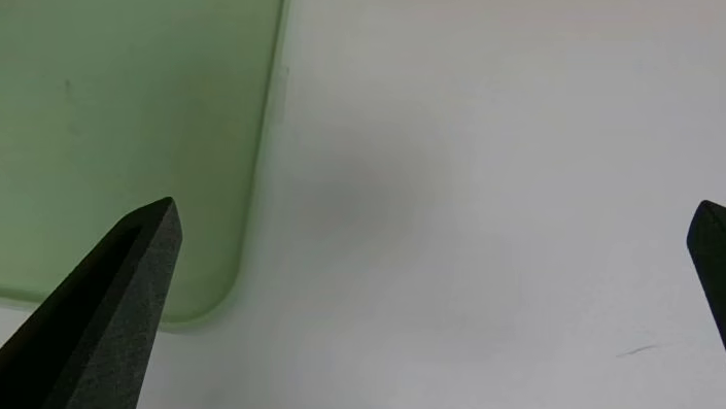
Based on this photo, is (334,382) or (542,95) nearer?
(334,382)

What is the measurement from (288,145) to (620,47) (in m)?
0.18

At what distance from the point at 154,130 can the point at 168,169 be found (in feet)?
0.07

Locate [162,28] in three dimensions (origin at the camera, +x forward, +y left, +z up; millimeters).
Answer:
(358, 105, 92)

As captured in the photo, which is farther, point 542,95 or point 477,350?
point 542,95

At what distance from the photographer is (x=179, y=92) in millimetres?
351

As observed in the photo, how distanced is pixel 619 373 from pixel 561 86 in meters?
0.15

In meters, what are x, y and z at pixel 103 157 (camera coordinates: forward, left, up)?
(0.345, 0.132, 0.024)

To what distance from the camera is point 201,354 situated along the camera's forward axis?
1.077ft

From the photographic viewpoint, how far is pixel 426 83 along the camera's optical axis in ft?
1.16

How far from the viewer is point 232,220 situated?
0.34 metres

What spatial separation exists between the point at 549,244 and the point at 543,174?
0.119ft

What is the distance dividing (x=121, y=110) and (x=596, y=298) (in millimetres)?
261

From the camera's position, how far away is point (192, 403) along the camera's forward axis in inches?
12.75

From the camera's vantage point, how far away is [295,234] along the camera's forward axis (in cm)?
33.9

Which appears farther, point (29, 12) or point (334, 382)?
point (29, 12)

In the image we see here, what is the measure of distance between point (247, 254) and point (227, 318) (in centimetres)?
3.3

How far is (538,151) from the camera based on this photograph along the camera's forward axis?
0.35m

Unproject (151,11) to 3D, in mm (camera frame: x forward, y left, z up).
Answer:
(360, 111, 101)

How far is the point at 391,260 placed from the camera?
13.23 inches

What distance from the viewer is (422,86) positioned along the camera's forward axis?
353 mm
